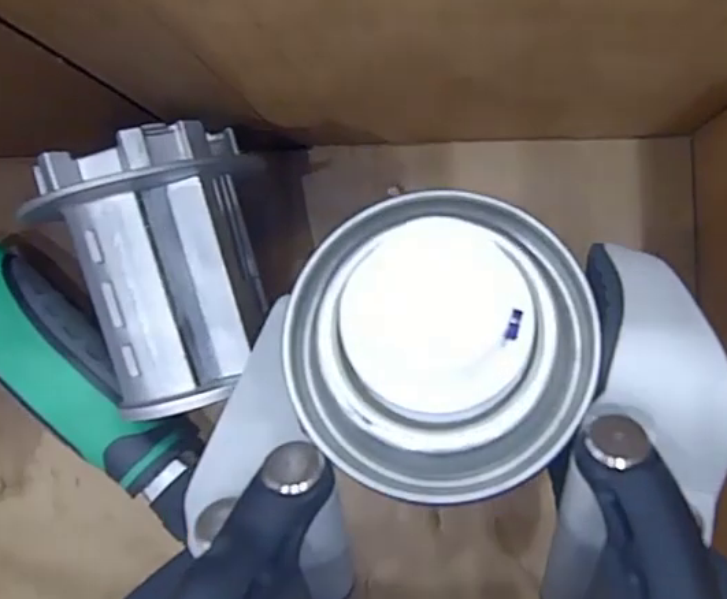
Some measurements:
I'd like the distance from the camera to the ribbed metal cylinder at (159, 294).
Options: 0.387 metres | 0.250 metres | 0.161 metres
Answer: 0.161 metres
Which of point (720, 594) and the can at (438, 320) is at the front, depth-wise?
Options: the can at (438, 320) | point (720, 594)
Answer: point (720, 594)
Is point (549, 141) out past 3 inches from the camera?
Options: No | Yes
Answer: Yes
